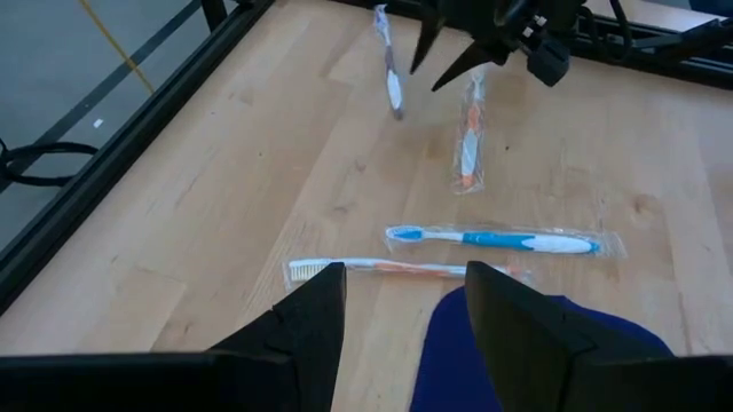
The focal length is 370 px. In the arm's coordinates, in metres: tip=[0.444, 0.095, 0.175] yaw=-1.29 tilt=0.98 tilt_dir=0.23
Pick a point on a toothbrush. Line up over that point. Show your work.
Toothbrush: at (553, 244)
Where the gripper would land: (368, 388)
Offset right in the image ≈ 0.156 m
Offset up in the image ≈ 0.110 m
Image right, in the arm's axes = (cos(yaw), sin(yaw)) = (cos(-1.29), sin(-1.29)) = (0.277, -0.961)
Image up, in the arm's axes = (-sin(yaw), cos(yaw)) = (0.961, 0.277)
Move = offset right * image right + offset up * image up = 0.156 * (0.277, -0.961) + 0.110 * (0.961, 0.277) = (0.149, -0.119) m
Target = tip + move = (0.444, 0.095) + (0.149, -0.119) = (0.593, -0.024) m
Length of the move = sqrt(0.149^2 + (-0.119)^2) = 0.191 m
Lined up before the move (within 0.02 m)? 0.191 >= 0.02, so no
